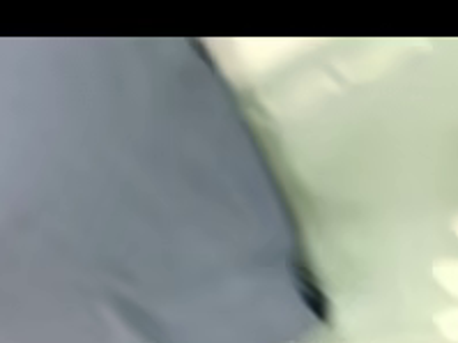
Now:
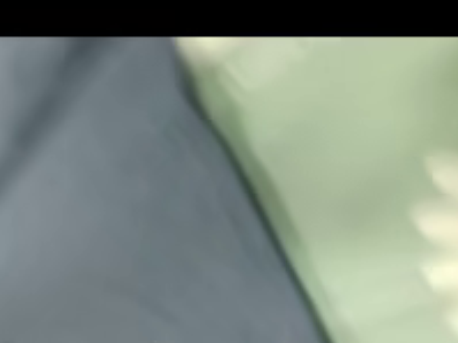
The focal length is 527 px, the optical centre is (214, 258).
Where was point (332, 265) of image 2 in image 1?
[341, 301]
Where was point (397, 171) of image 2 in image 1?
[416, 221]
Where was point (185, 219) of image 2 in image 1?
[193, 239]
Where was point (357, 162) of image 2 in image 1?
[378, 208]
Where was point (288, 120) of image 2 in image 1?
[312, 159]
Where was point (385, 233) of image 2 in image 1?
[398, 277]
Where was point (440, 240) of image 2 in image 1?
[452, 290]
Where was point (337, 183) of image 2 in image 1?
[355, 224]
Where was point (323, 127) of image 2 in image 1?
[346, 171]
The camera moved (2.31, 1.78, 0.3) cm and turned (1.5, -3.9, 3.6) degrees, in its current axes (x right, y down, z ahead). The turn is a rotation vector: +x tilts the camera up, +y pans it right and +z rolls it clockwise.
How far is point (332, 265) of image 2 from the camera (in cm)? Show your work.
Match in image 1: (341, 301)
Lens distortion: small
Without the rotation = (341, 301) rotated by (-1.5, 3.9, -3.6) degrees = (383, 306)
Parallax in x = 383 − 332 = 51 px
Pixels from centre = 383 − 214 = 169 px
Depth = (focal length × move right − pixels from centre × move ahead) ÷ parallax = (527 × 2.31 − 169 × 0.3) ÷ 51 = (1217.37 − 50.7) ÷ 51 = 1166.67 ÷ 51 = 22.9 cm
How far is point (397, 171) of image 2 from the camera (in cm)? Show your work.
Match in image 1: (416, 221)
Lens distortion: small
Without the rotation = (416, 221) rotated by (-1.5, 3.9, -3.6) degrees = (455, 220)
Parallax in x = 455 − 397 = 58 px
Pixels from centre = 455 − 214 = 241 px
Depth = (focal length × move right − pixels from centre × move ahead) ÷ parallax = (527 × 2.31 − 241 × 0.3) ÷ 58 = (1217.37 − 72.3) ÷ 58 = 1145.07 ÷ 58 = 19.7 cm
